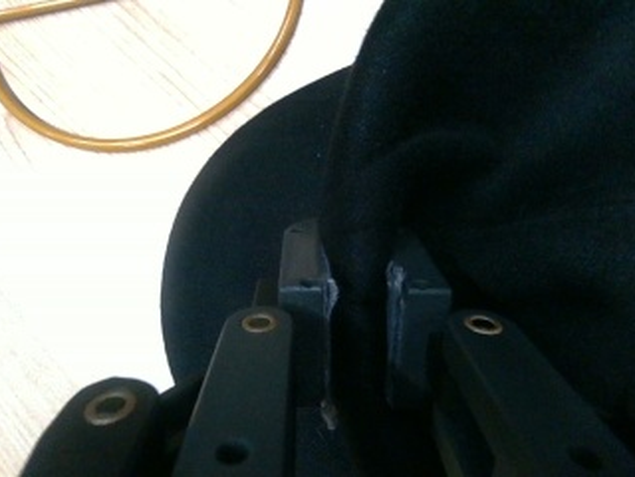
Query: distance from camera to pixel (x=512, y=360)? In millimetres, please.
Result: 65 mm
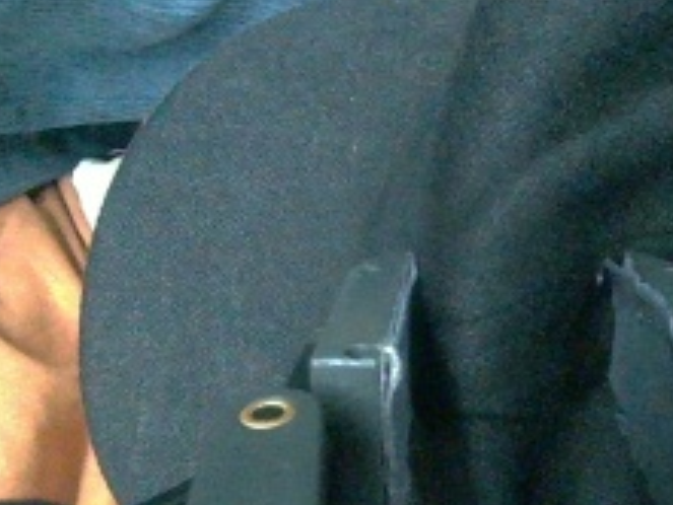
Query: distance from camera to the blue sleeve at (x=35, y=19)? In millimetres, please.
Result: 287 mm
